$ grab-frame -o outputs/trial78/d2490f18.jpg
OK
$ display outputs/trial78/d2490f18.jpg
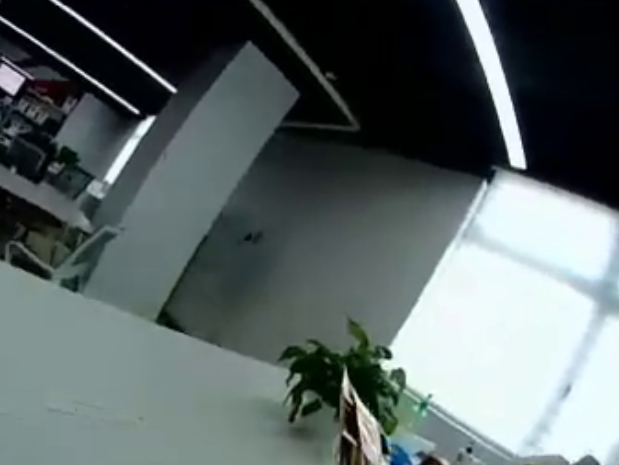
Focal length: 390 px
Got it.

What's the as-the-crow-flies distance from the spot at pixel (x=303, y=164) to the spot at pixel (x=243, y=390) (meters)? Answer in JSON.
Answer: {"answer_m": 3.07}
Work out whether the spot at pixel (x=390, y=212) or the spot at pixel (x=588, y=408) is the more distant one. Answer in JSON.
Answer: {"answer": "spot at pixel (x=390, y=212)"}
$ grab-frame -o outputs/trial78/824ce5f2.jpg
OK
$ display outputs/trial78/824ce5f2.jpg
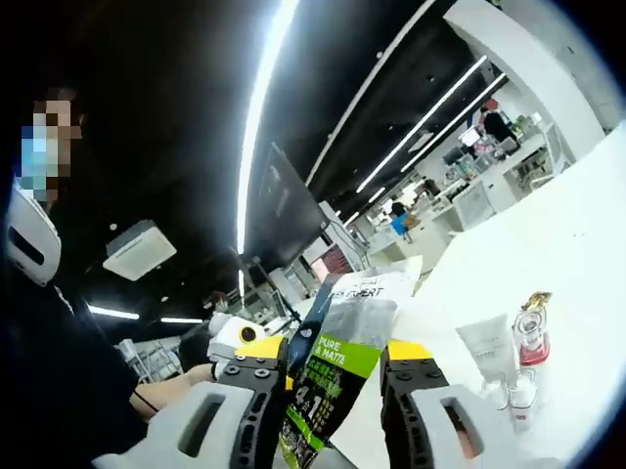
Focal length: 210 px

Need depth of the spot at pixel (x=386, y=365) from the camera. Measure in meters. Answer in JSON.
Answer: {"answer_m": 0.08}
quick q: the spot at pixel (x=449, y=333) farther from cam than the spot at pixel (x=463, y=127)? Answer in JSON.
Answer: {"answer": false}
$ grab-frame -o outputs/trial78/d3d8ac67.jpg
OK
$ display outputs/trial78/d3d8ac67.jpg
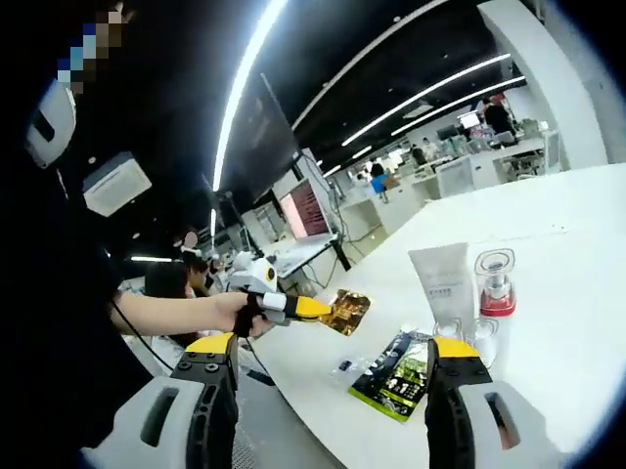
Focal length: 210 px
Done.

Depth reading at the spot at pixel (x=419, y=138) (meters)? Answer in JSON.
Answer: {"answer_m": 4.66}
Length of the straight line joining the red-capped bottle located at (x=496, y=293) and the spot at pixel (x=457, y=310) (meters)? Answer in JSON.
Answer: {"answer_m": 0.05}
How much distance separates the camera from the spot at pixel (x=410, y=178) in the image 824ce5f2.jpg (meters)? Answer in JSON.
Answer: {"answer_m": 5.38}
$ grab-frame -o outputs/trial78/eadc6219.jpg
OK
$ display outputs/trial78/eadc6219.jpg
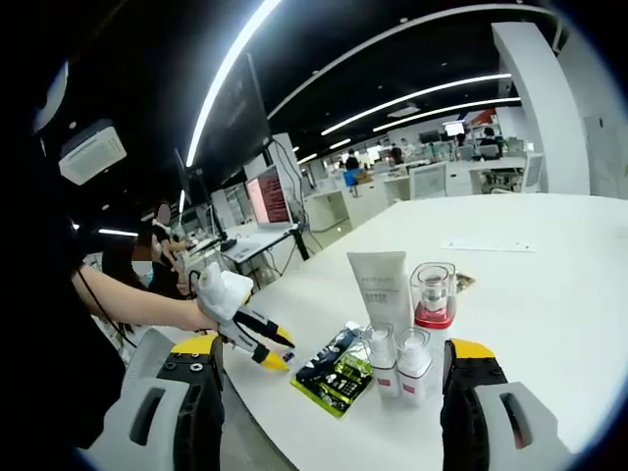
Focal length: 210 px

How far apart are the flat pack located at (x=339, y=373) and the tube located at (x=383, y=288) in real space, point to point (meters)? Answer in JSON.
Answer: {"answer_m": 0.17}
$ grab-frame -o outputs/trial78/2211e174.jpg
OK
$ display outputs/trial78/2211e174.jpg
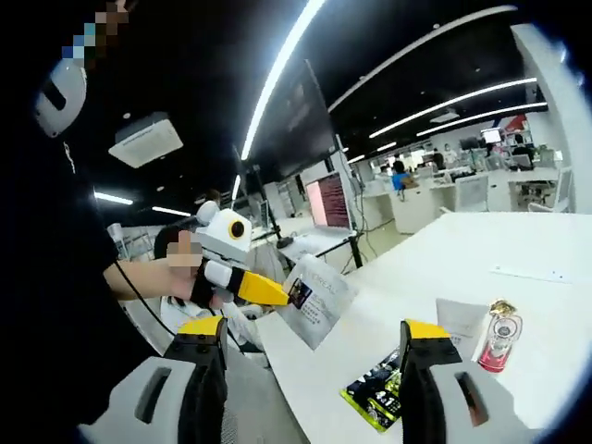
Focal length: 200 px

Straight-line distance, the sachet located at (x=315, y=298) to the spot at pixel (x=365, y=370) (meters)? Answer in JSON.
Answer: {"answer_m": 0.26}
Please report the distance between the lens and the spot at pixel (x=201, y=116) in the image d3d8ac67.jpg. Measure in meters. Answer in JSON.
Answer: {"answer_m": 1.98}
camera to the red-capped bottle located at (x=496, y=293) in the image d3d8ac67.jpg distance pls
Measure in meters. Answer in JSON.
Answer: {"answer_m": 0.13}
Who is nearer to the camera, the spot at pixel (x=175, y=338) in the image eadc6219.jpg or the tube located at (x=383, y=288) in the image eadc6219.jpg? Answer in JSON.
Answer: {"answer": "tube located at (x=383, y=288) in the image eadc6219.jpg"}
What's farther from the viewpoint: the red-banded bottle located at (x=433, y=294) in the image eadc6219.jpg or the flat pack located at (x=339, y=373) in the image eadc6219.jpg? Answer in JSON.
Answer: {"answer": "flat pack"}
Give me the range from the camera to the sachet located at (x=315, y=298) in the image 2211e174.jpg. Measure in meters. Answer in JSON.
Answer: {"answer_m": 0.15}
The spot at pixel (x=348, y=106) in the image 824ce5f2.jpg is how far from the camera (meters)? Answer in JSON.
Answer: {"answer_m": 2.56}
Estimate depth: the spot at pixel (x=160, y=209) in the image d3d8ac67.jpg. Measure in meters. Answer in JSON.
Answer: {"answer_m": 3.44}
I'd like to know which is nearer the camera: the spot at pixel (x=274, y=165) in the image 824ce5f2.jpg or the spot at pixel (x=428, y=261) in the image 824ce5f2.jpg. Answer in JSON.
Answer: {"answer": "spot at pixel (x=274, y=165) in the image 824ce5f2.jpg"}
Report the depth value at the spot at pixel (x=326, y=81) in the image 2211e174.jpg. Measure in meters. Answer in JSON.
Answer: {"answer_m": 2.52}
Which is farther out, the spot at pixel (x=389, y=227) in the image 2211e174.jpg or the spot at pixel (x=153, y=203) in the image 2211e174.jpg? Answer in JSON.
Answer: {"answer": "spot at pixel (x=153, y=203) in the image 2211e174.jpg"}
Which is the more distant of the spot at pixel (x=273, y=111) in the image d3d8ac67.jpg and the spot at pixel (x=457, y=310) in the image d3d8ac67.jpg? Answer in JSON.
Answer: {"answer": "spot at pixel (x=273, y=111) in the image d3d8ac67.jpg"}
